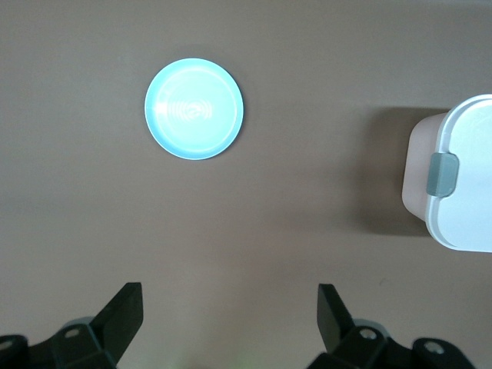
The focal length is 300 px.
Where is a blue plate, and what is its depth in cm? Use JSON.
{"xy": [194, 100], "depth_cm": 56.4}
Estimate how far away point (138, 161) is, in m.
0.591
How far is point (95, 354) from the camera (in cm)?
8.7
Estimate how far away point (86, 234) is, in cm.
61.9
